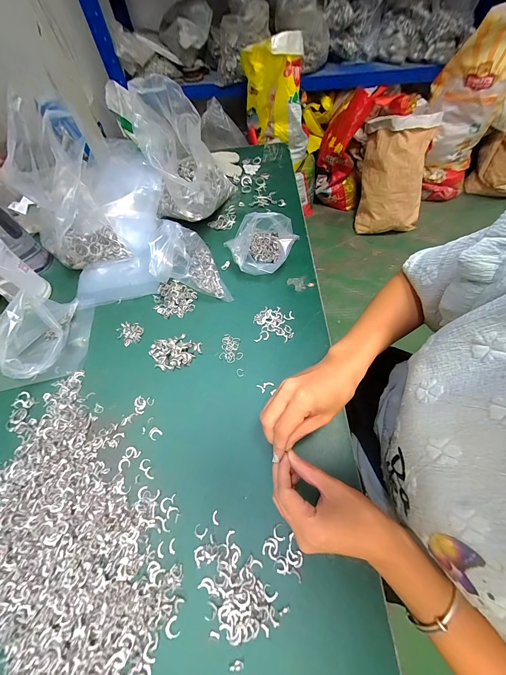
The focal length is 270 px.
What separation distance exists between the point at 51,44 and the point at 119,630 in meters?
0.860

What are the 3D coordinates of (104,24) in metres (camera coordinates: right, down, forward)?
(-0.699, -1.480, 1.231)

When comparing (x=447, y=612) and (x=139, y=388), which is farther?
(x=139, y=388)

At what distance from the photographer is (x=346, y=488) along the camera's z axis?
0.840 feet

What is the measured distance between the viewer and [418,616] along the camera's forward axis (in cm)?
24.5

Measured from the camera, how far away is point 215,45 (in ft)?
4.534

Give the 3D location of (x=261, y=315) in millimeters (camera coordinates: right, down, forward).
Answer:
(13, -36, 435)

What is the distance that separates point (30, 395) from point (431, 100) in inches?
82.28

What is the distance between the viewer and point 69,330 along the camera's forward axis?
45.6 centimetres

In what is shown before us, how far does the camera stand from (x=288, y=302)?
44.4 cm

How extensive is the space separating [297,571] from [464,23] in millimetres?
2183

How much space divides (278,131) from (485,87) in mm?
954

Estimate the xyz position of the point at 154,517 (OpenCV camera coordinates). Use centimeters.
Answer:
(-11.4, 20.8, 31.5)

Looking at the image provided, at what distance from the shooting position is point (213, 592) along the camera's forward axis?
28.2cm

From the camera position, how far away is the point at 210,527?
12.17 inches

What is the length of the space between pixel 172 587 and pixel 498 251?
429mm

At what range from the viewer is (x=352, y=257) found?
4.974ft

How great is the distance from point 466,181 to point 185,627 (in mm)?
2266

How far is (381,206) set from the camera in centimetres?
139.9

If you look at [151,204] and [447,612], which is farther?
[151,204]

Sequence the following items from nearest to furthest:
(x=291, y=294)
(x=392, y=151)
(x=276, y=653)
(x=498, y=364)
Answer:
(x=498, y=364), (x=276, y=653), (x=291, y=294), (x=392, y=151)

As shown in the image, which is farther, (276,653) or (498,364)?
(276,653)

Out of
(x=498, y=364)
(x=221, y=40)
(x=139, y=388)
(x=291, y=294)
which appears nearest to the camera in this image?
(x=498, y=364)
